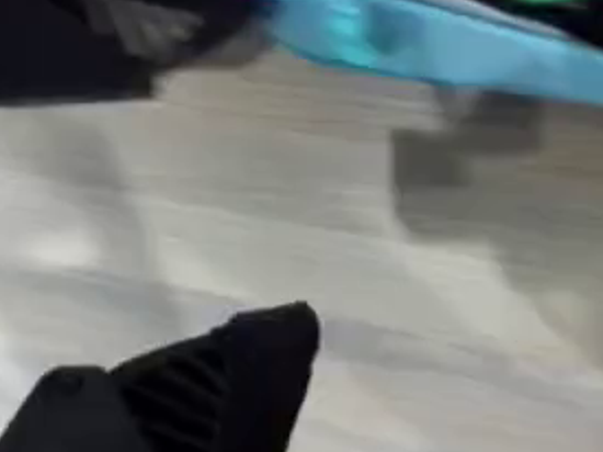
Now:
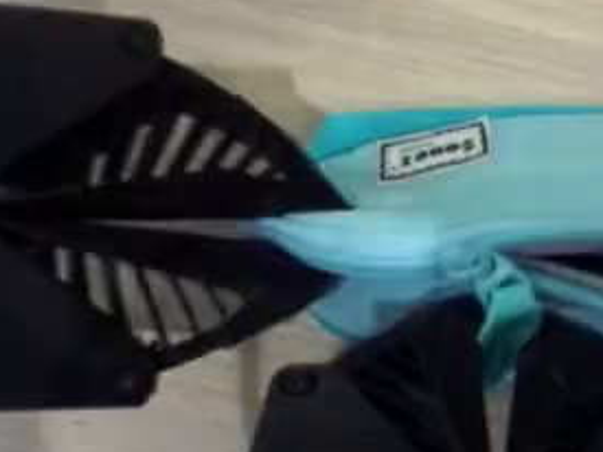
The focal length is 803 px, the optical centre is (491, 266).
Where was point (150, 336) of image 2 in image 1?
[139, 50]
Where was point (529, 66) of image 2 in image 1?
out of view
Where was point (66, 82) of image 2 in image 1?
out of view
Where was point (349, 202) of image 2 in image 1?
out of view
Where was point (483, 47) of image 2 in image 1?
out of view
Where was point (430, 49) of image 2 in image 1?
out of view
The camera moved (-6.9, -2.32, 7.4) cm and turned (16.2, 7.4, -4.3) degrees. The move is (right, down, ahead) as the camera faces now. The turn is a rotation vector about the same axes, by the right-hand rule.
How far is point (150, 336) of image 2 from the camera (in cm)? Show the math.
Match in image 1: (139, 50)
Lens distortion: small
Corrected for the turn = (139, 50) rotated by (-16.2, -7.4, 4.3) degrees = (34, 246)
Parallax in x = 34 - 150 = -116 px
Pixels from centre = 34 - 491 = -457 px
Depth = (focal length * move right - pixels from centre * move ahead) / parallax = (803 * (-6.9) - (-457) * 7.4) / (-116) = (-5540.7 - (-3381.8)) / (-116) = -2158.9 / (-116) = 18.6 cm
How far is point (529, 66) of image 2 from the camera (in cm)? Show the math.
Match in image 1: out of view, so can't triangulate
Depth ≈ 27.6 cm
